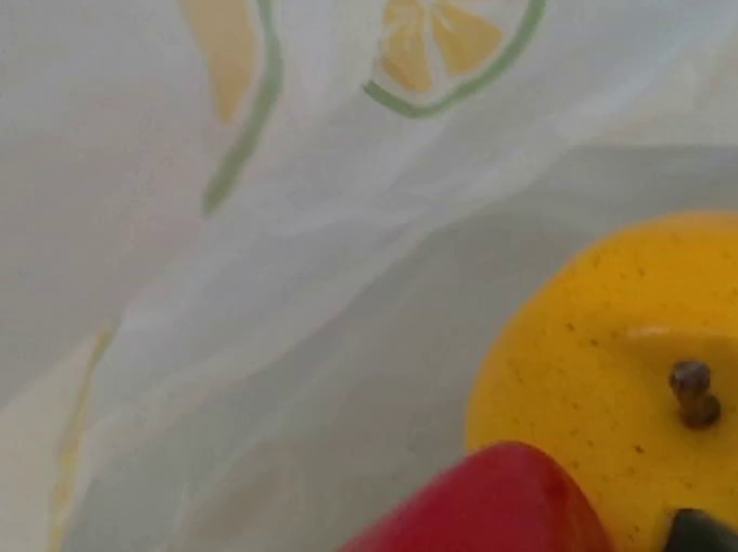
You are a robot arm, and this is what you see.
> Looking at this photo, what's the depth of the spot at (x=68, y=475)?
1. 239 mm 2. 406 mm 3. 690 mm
1.
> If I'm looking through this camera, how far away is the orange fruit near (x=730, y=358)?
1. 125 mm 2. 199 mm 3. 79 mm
1.
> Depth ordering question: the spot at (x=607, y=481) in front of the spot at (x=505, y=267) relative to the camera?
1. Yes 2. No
1.
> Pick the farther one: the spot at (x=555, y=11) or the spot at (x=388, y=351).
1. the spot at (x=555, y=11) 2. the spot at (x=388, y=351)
1.
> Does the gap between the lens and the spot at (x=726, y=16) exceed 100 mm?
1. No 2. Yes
2.
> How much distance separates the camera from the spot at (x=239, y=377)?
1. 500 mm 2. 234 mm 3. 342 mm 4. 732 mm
2.
